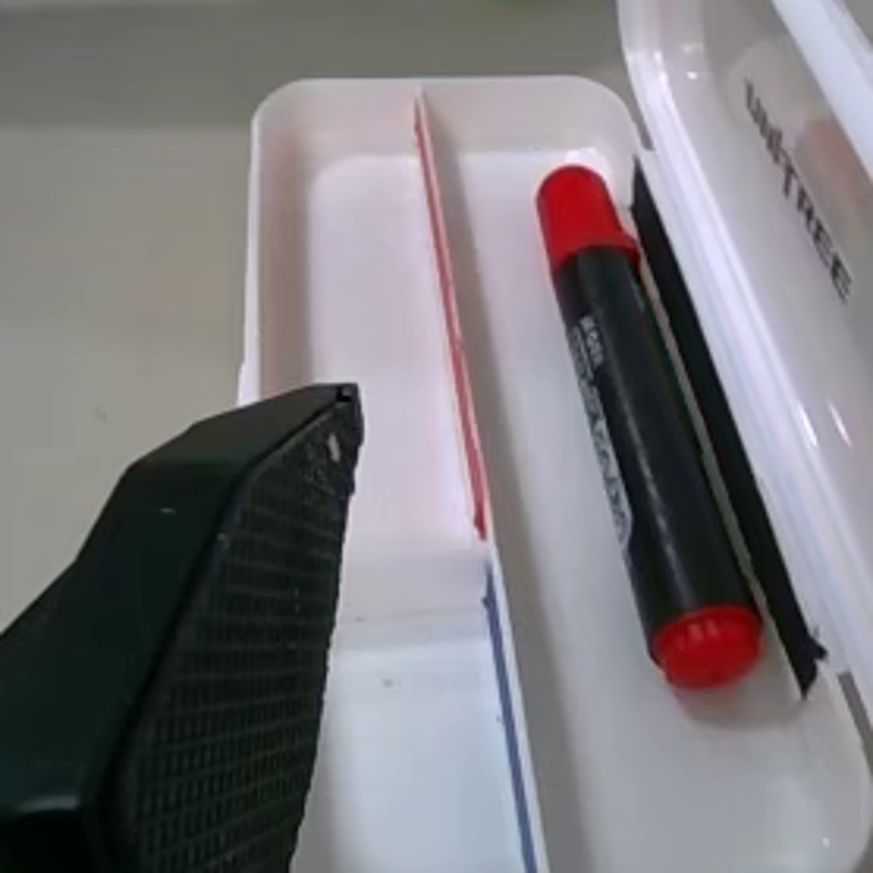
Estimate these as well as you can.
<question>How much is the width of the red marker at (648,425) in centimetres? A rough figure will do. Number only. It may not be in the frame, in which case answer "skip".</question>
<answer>2</answer>
